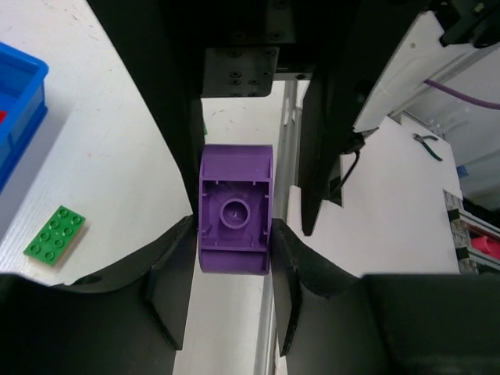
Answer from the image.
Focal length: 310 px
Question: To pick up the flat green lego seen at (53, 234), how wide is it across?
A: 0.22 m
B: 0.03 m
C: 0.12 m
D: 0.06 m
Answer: B

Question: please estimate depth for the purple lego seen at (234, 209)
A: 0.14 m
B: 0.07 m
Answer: A

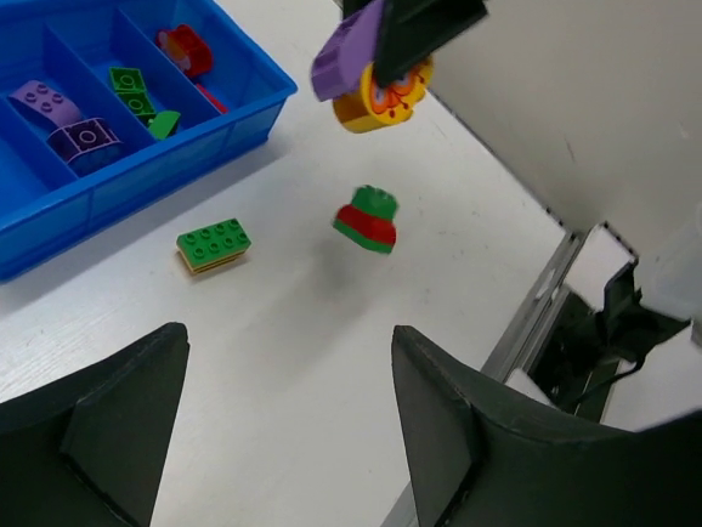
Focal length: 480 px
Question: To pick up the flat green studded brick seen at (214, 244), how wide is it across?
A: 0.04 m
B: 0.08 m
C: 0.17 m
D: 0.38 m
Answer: A

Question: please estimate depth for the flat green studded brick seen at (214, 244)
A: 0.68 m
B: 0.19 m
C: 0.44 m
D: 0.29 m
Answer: C

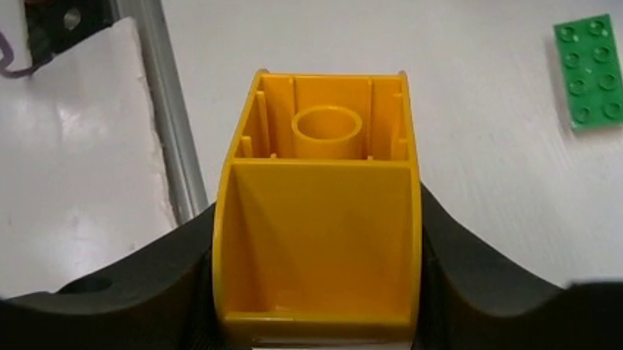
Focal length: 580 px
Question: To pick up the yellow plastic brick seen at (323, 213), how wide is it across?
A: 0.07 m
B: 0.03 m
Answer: B

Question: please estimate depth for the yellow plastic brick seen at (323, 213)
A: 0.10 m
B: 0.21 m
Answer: A

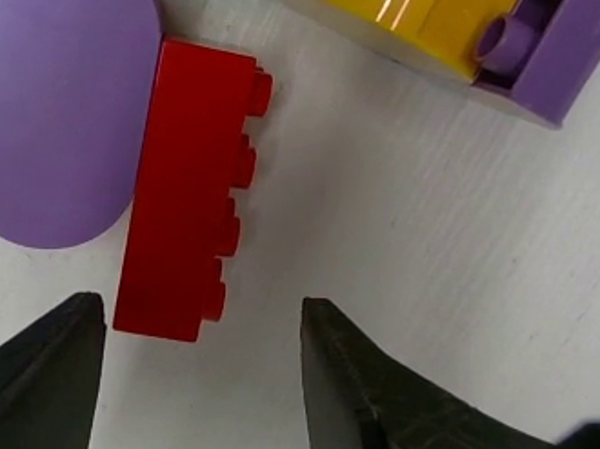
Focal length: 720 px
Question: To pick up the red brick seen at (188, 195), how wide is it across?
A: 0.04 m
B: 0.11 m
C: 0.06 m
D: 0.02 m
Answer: D

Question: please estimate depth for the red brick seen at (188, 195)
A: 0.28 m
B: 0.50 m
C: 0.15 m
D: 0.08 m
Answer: C

